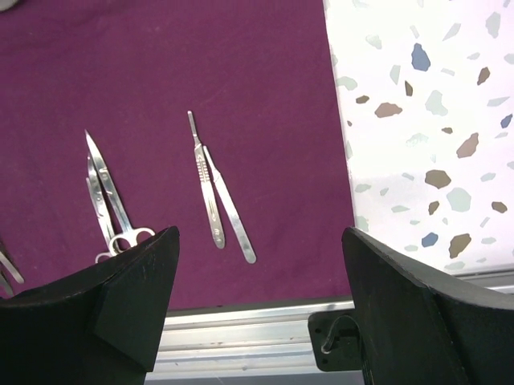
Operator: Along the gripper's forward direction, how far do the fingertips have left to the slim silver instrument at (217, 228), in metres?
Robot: The slim silver instrument at (217, 228) is 0.095 m ahead.
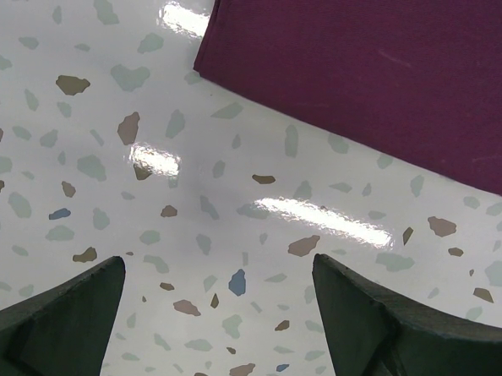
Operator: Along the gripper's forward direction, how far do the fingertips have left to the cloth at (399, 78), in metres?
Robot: The cloth at (399, 78) is 0.090 m ahead.
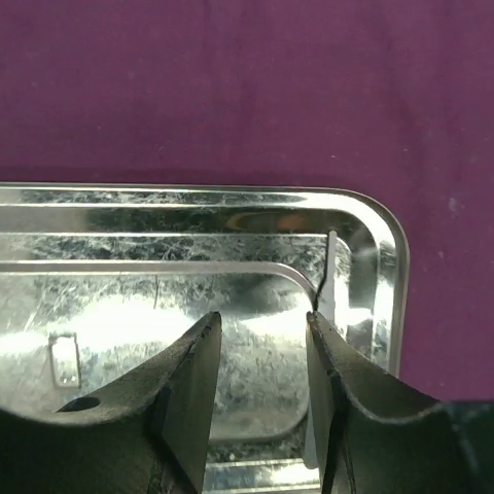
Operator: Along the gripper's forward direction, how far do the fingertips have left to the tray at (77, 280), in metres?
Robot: The tray at (77, 280) is 0.027 m ahead.
